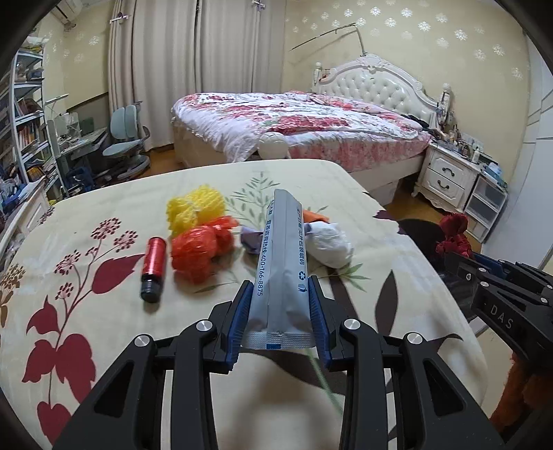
the grey sachet at (x=282, y=266) camera distance (centimeters): 11.2
distance between pixel (x=206, y=198) and the grey sachet at (x=282, y=266) (centimeters): 15.7
nearer to lens (pixel (x=321, y=129) / pixel (x=206, y=198)): pixel (x=206, y=198)
